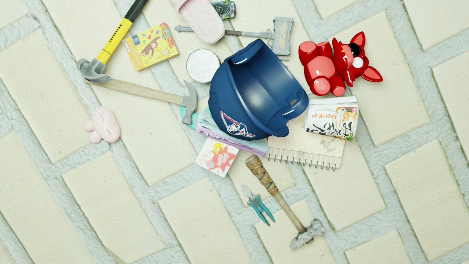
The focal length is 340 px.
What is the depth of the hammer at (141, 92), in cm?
94.7
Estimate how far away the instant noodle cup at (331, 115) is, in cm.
90.2
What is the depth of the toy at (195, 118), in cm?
96.1
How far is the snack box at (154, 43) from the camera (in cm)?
92.4
